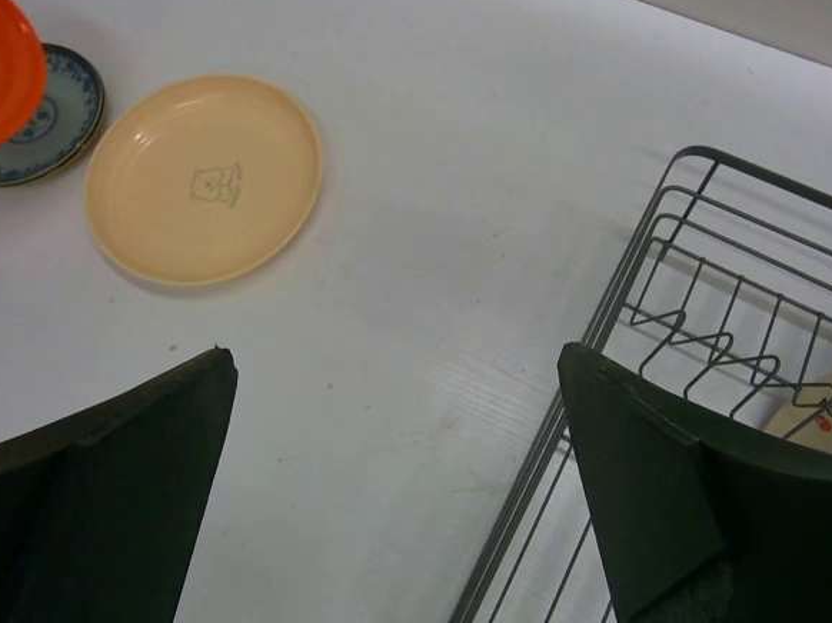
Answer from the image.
Which side edge, left or right, would the beige plate near (205, 176) leave the frame through if it took the shortest horizontal path out? Format: JSON
=> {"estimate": "left"}
If the orange-red plate near (2, 76) were pushed sideways toward the image's middle, would it go left or right? Format: JSON
=> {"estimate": "right"}
If you stood in front of the camera looking at it, would the beige plate near (205, 176) be on your left? Format: JSON
=> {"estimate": "no"}
